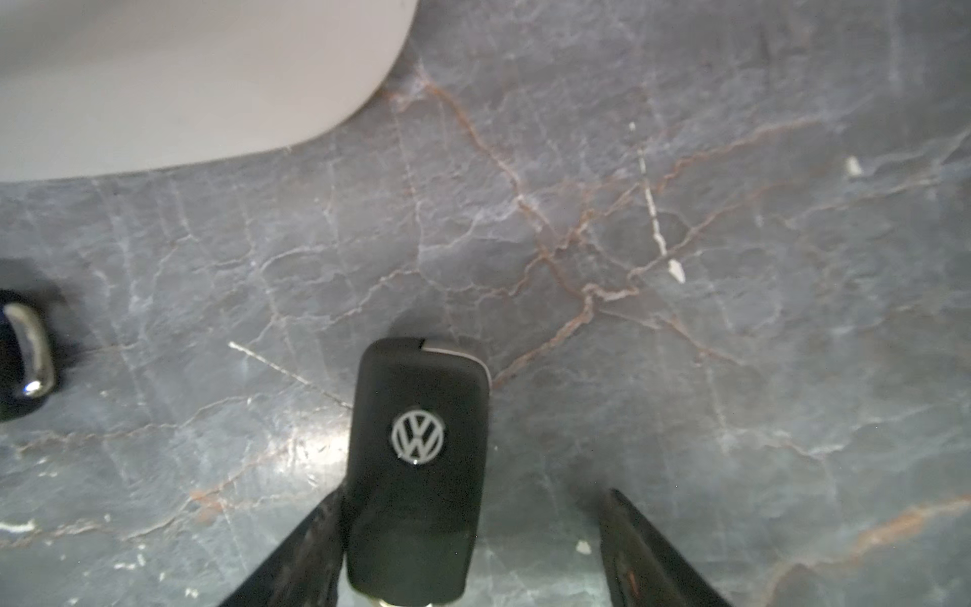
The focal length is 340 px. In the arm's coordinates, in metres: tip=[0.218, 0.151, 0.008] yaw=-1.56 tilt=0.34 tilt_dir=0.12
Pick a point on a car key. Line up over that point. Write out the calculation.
Car key: pixel (420, 426)
Spot straight below the gripper: (477, 495)
Gap right in the picture ≈ -0.013 m
Gap up in the picture ≈ 0.026 m
Picture right, in the arm's axes = (cos(yaw), sin(yaw)) = (cos(-1.56), sin(-1.56)) = (0.011, -1.000)
Picture up, in the arm's axes = (-sin(yaw), cos(yaw)) = (1.000, 0.011)
Move = gap right × picture right + gap up × picture up = -0.013 × (0.011, -1.000) + 0.026 × (1.000, 0.011) = (0.026, 0.013) m
New position = tip + move = (0.218, 0.151) + (0.026, 0.013) = (0.244, 0.164) m
Distance to move = √(0.026² + 0.013²) = 0.029 m
Lined up already (within 0.02 m)? 0.029 ≥ 0.02, so no
